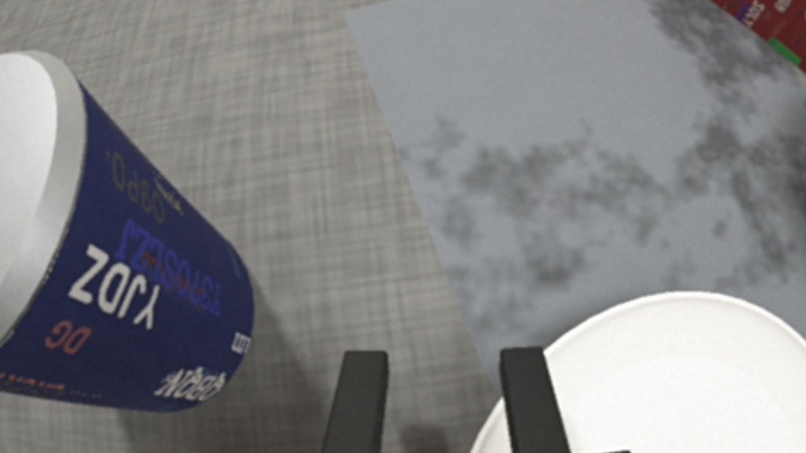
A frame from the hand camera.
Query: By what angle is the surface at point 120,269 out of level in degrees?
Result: Approximately 90 deg.
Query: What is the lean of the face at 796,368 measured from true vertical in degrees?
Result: Approximately 58 deg.
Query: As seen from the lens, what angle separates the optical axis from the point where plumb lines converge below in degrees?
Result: Approximately 21 deg.
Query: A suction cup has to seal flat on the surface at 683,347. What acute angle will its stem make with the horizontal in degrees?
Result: Approximately 69 deg.
